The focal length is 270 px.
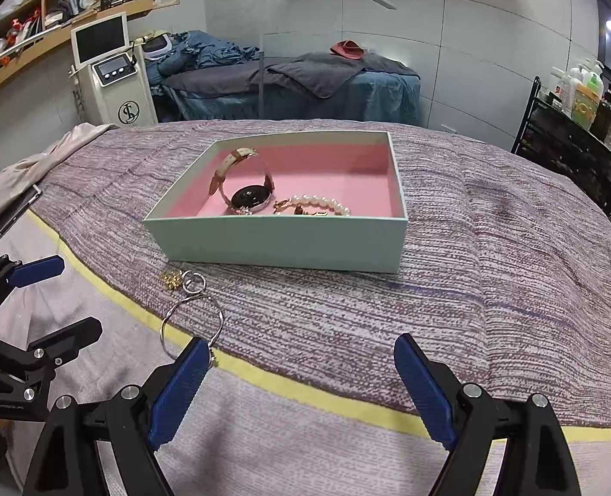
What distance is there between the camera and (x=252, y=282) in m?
0.19

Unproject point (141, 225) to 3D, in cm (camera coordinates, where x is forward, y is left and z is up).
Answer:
(26.6, 19.1, 2.9)

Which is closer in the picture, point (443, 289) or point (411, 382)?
point (411, 382)

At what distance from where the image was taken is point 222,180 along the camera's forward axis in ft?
0.74

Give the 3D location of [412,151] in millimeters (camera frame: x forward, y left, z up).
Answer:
(305, -137, 125)

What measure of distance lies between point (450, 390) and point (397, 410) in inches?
2.35

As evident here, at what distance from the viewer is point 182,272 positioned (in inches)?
8.20

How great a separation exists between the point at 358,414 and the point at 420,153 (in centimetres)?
30.0

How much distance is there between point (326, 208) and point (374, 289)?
98mm

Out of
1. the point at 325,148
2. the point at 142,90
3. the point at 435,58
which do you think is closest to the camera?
the point at 325,148

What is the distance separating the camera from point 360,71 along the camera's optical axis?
703mm

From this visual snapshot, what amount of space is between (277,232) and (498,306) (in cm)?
16.2

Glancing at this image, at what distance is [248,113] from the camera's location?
3.276 ft

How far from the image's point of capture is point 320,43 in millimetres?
1278

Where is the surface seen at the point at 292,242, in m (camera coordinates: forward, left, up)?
(0.175, 0.008, 0.003)

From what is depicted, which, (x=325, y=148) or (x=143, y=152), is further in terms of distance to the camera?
(x=143, y=152)

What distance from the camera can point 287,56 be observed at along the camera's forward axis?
1496mm

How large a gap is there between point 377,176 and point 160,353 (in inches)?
10.23

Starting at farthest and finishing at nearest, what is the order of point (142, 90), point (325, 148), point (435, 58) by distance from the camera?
point (142, 90), point (435, 58), point (325, 148)

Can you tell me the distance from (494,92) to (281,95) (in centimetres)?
92.7

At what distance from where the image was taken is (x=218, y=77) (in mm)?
1067

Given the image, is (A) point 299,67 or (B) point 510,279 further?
(A) point 299,67

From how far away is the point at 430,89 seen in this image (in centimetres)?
102.7
